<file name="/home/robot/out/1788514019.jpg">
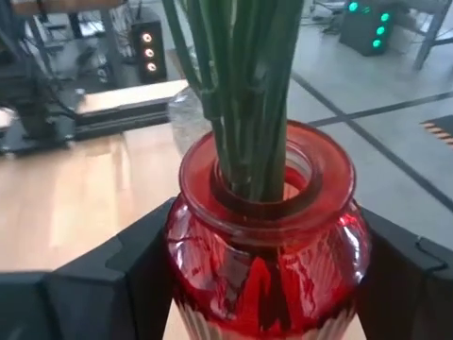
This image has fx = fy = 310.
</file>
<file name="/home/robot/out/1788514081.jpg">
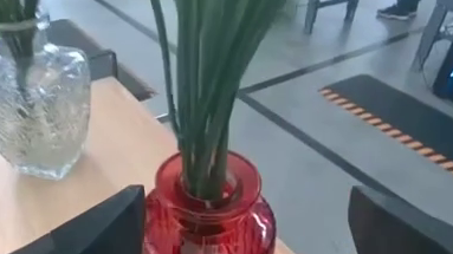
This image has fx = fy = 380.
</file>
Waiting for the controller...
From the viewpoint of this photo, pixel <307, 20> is 3.22 m away.
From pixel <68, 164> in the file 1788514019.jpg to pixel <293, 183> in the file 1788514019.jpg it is 0.56 m.
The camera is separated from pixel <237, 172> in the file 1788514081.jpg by 0.13 m.
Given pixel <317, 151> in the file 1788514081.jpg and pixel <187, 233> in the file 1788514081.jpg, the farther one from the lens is pixel <317, 151> in the file 1788514081.jpg.
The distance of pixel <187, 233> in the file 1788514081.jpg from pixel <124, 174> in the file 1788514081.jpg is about 0.20 m.
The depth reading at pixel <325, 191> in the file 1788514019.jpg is 0.07 m.
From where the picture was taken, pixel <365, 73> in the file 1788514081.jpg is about 2.69 m away.
